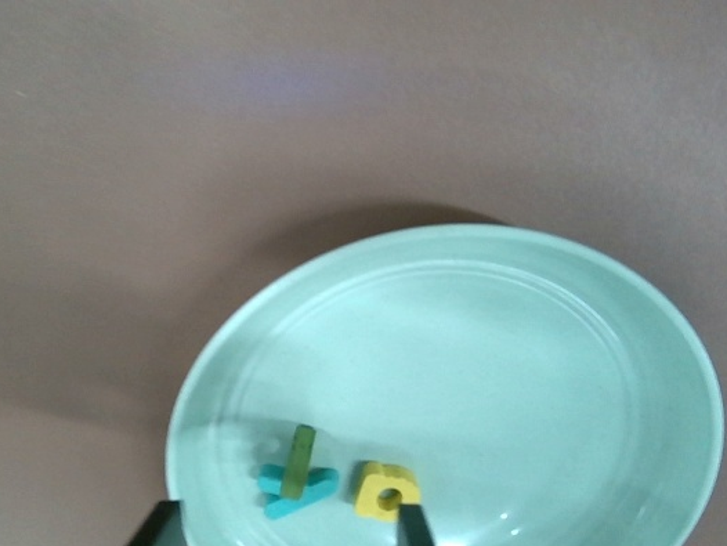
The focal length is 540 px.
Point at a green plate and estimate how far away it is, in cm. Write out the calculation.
Pixel: (505, 373)
Endpoints: (169, 492), (715, 375)
Size in pixels = √((715 - 169)² + (492 - 375)²) = 558 px
Actual size ≈ 19.0 cm
Distance from the camera = focal length · actual size / size in pixels = 540 · 19.0 / 558 = 18.4 cm
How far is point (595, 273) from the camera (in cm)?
16.8
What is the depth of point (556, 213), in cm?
17.8
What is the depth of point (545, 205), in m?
0.18
